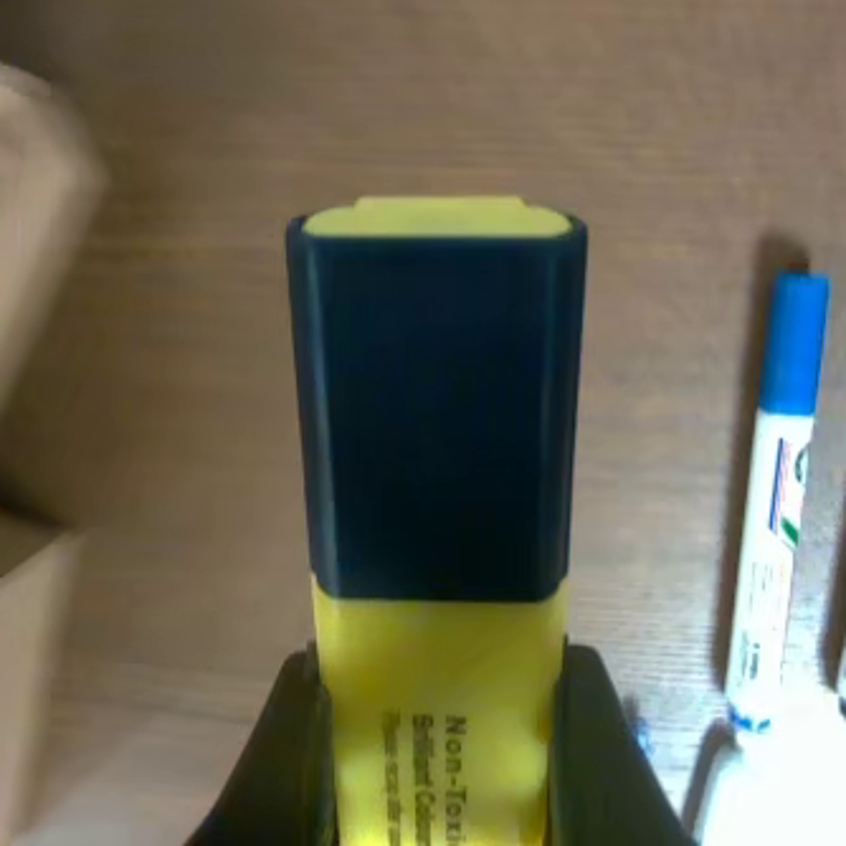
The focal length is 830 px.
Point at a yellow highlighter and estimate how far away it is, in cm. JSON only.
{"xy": [436, 284], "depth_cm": 6.4}
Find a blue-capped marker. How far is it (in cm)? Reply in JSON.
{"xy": [791, 373], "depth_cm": 22.5}
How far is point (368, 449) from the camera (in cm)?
6.8
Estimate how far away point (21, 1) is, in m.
0.236
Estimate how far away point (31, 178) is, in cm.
19.4
